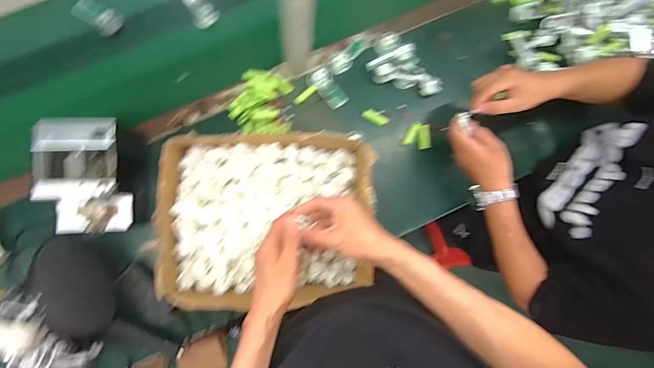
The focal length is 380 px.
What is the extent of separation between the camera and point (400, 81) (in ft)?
2.634

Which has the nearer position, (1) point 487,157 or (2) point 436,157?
(1) point 487,157

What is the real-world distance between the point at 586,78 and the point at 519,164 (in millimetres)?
223

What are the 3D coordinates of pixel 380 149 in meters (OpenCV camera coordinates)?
(0.117, -0.075, 0.820)

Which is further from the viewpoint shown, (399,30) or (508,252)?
(399,30)

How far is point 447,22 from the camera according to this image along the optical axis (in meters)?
0.830

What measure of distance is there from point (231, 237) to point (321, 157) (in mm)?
236

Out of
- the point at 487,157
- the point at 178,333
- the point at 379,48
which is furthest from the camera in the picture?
the point at 379,48

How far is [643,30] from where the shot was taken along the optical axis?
788 millimetres

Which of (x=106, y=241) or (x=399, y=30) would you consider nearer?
(x=106, y=241)

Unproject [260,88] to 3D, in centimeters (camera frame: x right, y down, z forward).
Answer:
(-13.7, -19.6, 77.6)

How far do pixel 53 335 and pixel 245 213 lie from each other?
0.387 meters

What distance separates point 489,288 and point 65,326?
1.202 metres

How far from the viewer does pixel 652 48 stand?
2.650ft

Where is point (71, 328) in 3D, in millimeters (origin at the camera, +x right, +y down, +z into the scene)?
(-451, 255, 664)

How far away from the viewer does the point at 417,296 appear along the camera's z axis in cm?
49.2

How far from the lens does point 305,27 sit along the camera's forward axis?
2.004ft

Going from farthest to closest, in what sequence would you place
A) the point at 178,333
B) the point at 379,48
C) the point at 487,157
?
the point at 379,48, the point at 178,333, the point at 487,157

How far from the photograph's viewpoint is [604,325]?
2.015 feet

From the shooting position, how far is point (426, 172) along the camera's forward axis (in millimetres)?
824

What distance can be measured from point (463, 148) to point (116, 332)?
0.756 metres

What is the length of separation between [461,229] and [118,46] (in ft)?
3.104

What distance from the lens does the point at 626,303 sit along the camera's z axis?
1.915ft
